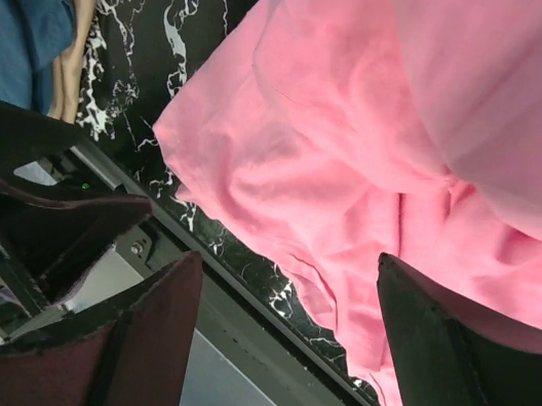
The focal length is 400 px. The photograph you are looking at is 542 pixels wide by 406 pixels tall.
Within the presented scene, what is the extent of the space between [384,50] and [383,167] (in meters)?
0.06

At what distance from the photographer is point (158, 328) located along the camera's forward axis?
99mm

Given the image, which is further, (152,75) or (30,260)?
(152,75)

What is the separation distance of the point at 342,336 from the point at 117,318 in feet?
0.82

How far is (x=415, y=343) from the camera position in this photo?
0.10 metres

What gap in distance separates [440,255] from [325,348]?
8.73 inches

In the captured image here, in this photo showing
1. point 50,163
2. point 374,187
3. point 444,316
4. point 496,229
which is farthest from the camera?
point 50,163

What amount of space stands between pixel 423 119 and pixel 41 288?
0.635 feet

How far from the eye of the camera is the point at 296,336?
0.41 meters

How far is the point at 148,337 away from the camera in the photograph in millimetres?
93

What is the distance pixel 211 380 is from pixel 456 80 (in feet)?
1.91

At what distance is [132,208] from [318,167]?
11.4 cm

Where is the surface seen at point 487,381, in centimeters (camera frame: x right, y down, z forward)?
(3.4, 2.8, 6.1)

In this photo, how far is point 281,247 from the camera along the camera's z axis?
326 mm

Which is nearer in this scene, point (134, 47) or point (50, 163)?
point (134, 47)

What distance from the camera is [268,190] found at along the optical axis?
0.29 metres

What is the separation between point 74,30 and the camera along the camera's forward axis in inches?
13.12

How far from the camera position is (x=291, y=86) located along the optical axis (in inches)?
8.23

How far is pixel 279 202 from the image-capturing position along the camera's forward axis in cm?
28.0

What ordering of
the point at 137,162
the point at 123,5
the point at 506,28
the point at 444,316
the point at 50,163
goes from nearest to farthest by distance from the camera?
the point at 444,316 → the point at 506,28 → the point at 123,5 → the point at 137,162 → the point at 50,163

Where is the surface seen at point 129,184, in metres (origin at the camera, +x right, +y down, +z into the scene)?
(-0.151, -0.020, 0.438)

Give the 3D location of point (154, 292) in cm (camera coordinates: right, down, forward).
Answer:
(-2.9, 2.3, 10.3)

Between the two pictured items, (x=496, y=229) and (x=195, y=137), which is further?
(x=195, y=137)
